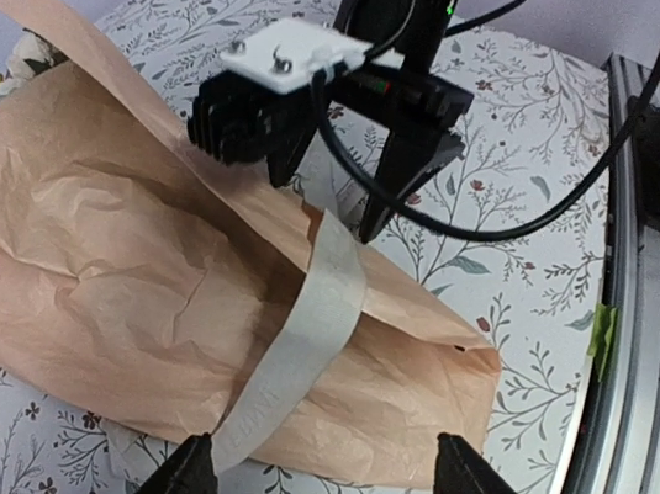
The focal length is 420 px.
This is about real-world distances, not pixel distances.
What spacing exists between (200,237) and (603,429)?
278mm

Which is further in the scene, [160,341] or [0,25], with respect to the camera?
[0,25]

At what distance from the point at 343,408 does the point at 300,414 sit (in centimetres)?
2.4

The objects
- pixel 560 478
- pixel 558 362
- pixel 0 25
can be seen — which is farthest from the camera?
pixel 0 25

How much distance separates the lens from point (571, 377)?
23.1cm

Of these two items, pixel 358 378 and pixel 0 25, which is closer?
pixel 358 378

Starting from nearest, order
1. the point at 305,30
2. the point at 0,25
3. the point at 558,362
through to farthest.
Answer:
the point at 305,30 < the point at 558,362 < the point at 0,25

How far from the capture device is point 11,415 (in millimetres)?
216

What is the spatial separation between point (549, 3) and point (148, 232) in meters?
0.545

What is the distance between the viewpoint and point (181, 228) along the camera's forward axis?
236mm

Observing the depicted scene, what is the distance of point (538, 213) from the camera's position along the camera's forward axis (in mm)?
300

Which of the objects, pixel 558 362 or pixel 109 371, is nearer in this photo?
pixel 109 371

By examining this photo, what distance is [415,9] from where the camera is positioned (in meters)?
0.173

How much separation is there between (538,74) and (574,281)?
264 mm

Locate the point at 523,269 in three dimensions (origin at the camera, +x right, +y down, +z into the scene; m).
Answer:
(0.136, 0.016, 0.275)

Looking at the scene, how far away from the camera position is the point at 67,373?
0.206 metres

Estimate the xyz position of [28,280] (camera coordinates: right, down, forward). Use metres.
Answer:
(-0.193, 0.022, 0.222)

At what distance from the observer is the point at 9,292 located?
218mm

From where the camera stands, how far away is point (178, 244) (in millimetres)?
231

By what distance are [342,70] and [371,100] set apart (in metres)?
0.037

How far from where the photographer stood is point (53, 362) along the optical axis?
0.681ft

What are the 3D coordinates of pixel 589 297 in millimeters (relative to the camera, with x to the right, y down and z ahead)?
(185, 36, 261)

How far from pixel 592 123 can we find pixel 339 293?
1.186 feet
